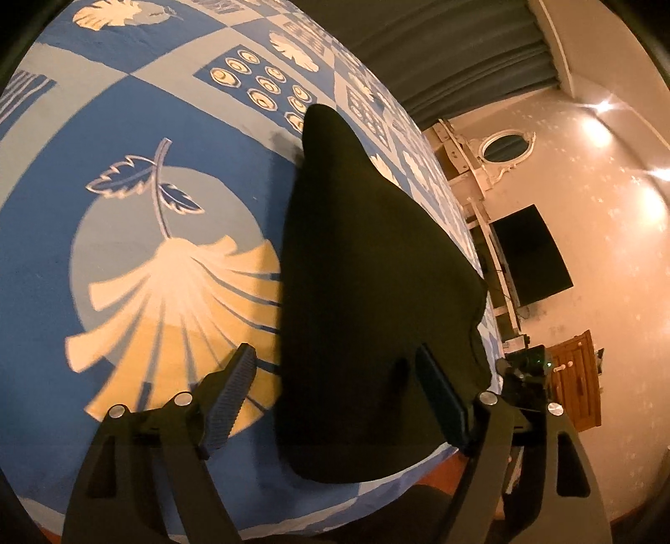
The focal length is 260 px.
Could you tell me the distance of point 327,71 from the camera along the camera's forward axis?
422mm

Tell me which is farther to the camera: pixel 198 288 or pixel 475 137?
pixel 475 137

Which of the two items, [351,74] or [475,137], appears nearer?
[351,74]

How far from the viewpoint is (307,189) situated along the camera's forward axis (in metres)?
0.160

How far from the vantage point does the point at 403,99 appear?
8.023 feet

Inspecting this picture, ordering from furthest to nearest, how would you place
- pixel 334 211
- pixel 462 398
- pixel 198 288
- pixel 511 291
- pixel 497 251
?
pixel 497 251
pixel 511 291
pixel 334 211
pixel 198 288
pixel 462 398

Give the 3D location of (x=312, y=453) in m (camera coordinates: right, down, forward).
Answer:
(-0.011, 0.080, 0.097)

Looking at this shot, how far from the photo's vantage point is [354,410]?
0.104 metres

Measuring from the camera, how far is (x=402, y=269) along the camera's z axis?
159 mm

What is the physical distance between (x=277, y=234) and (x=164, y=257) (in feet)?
0.243

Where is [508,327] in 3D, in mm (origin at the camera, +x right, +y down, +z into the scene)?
(1307, 370, 1586)

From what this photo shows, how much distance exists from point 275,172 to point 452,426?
0.609ft

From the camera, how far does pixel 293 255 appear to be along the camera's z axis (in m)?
0.145

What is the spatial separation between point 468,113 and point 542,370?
11.628 ft

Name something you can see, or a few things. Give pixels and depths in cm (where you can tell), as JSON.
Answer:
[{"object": "wooden cabinet", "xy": [578, 377]}, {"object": "black pants", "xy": [369, 293], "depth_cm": 12.8}, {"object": "dark TV", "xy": [532, 255], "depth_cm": 162.7}, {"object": "blue patterned bedspread", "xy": [126, 234], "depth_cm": 8.2}]

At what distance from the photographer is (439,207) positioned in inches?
26.41

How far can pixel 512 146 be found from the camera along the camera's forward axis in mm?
2224

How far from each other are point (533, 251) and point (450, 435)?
7.354 feet
